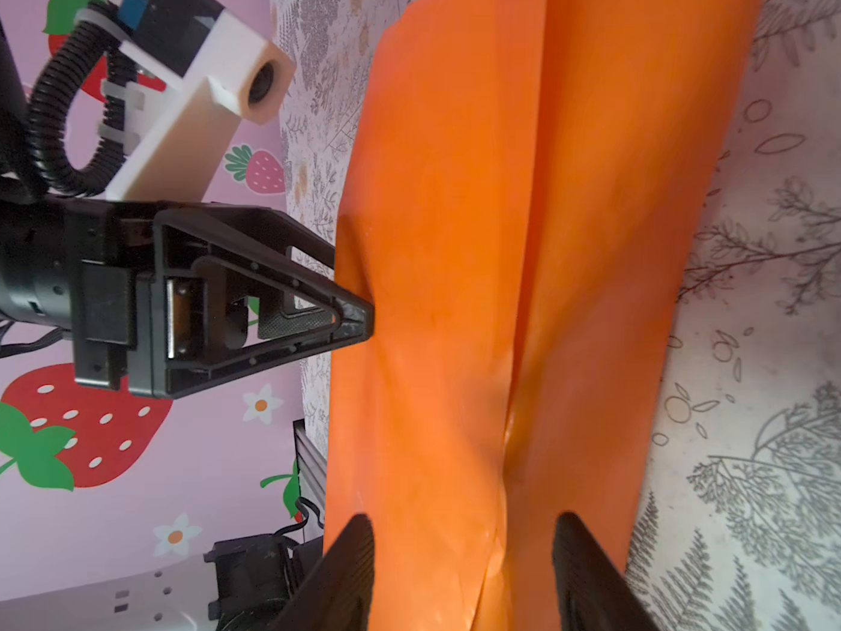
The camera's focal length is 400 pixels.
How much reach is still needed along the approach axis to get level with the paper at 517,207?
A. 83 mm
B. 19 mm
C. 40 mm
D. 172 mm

C

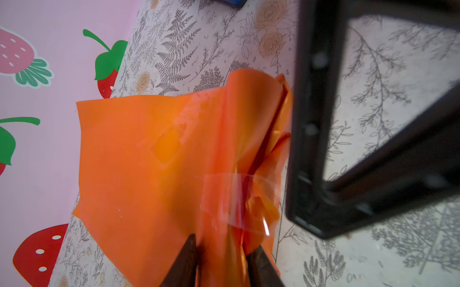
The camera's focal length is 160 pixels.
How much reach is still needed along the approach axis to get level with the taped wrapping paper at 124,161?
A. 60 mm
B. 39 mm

A

